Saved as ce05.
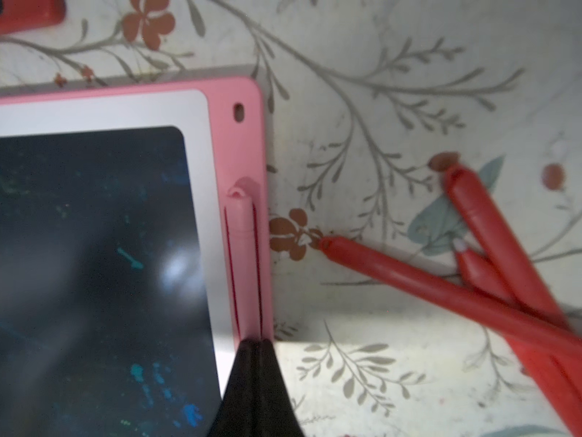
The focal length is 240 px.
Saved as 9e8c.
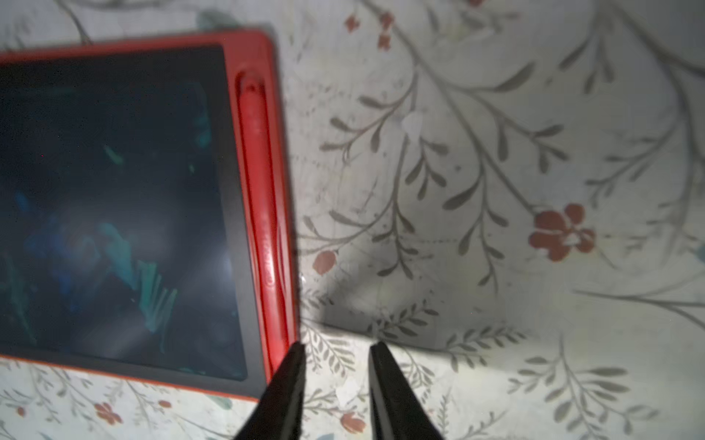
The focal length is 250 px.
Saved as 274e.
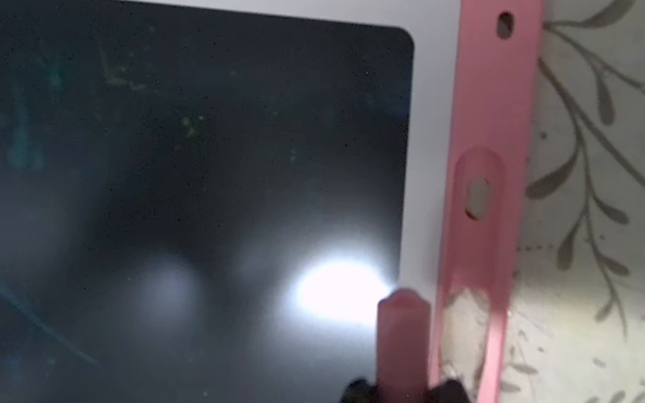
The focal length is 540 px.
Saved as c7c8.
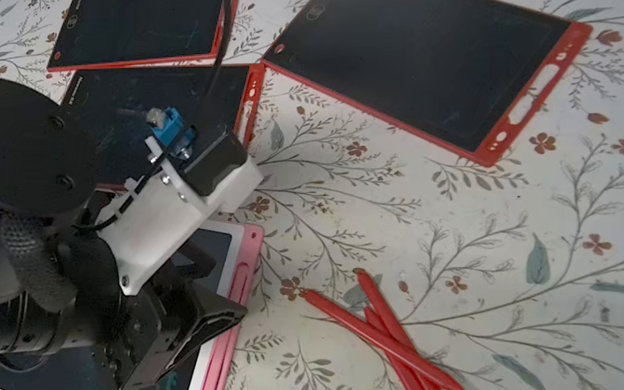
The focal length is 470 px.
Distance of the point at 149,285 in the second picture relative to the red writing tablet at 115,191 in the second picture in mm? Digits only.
40

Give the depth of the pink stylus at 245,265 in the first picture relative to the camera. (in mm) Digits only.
83

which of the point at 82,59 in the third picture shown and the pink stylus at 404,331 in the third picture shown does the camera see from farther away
point at 82,59 in the third picture shown

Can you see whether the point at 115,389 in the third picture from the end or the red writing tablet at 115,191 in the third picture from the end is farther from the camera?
point at 115,389 in the third picture from the end

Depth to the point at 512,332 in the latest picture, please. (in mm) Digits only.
338

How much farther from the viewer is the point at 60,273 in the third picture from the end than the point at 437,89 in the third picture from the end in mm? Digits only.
44

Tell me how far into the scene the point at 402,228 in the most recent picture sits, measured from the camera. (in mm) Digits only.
378

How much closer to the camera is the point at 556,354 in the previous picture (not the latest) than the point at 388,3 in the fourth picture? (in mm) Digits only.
371

